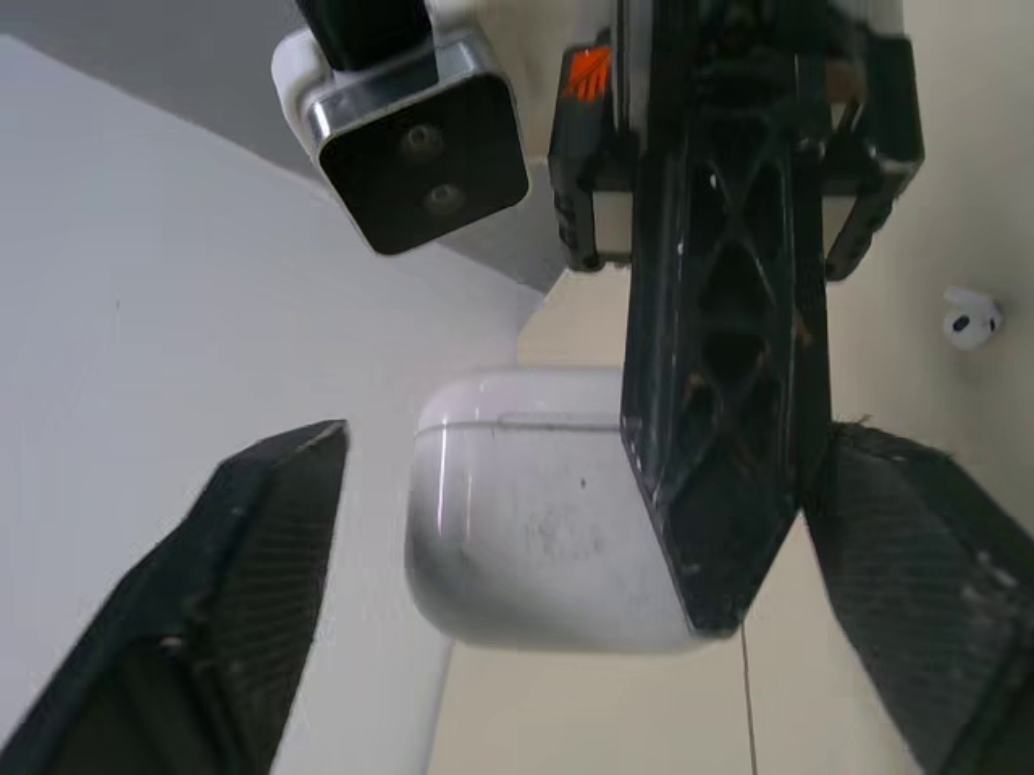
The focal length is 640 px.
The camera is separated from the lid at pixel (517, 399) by 8.9 centimetres.
